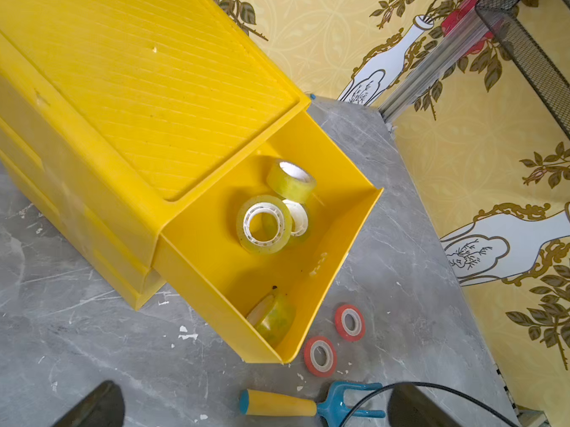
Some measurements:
**Question:** Left or right: where is the blue-and-yellow plastic toy rake located at <278, 404> relative to the jaws? Tell me briefly.
**Answer:** Going by the photo, right.

**Question:** How far should I advance the hand so its fingertips are level with the blue-and-yellow plastic toy rake located at <278, 404>? Round it. Tell me briefly.
**Answer:** Roughly 6 inches ahead of the tips.

**Question:** Is it an upward or downward move in the gripper's image to point at the blue-and-yellow plastic toy rake located at <278, 404>? Tell me briefly.
**Answer:** Down in the wrist-cam view.

